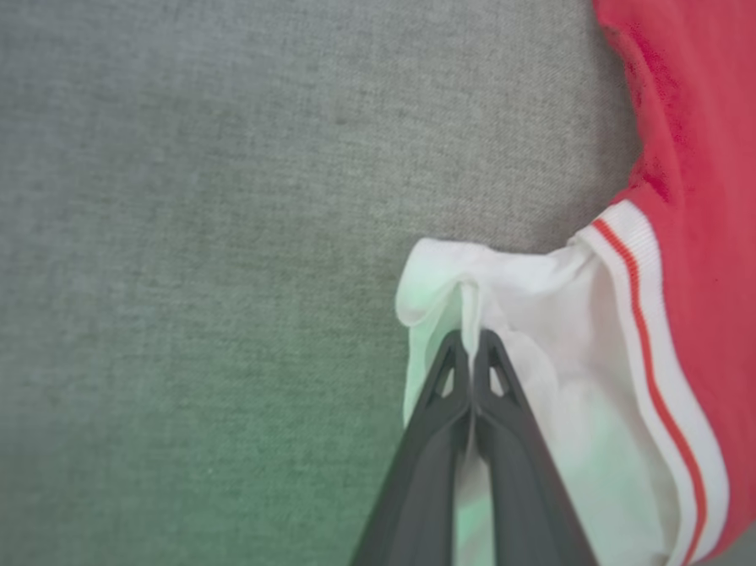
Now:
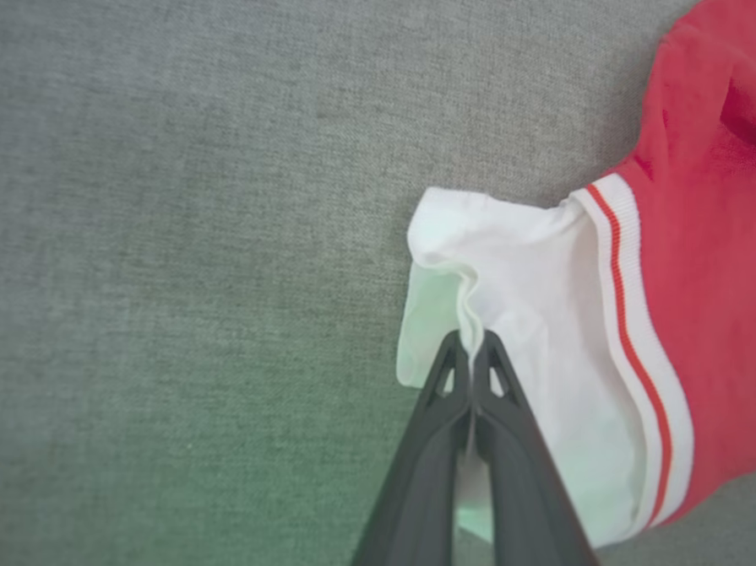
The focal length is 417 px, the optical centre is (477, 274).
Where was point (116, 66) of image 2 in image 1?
[125, 71]
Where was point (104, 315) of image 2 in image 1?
[119, 337]
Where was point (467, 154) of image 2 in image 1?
[495, 160]
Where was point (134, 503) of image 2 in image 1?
[156, 527]
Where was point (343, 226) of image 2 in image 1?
[365, 240]
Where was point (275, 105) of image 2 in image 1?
[293, 111]
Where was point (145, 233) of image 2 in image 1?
[160, 251]
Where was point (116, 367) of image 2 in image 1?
[133, 391]
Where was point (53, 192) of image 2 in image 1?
[63, 209]
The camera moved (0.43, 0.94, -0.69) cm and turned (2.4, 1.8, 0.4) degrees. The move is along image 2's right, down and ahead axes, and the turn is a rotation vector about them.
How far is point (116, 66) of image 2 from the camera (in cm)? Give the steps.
In image 1: (125, 71)
Lens distortion: too large to triangulate
Depth ≈ 10.4 cm
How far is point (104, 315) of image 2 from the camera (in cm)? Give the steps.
In image 1: (119, 337)
Lens distortion: too large to triangulate
Depth ≈ 9.8 cm
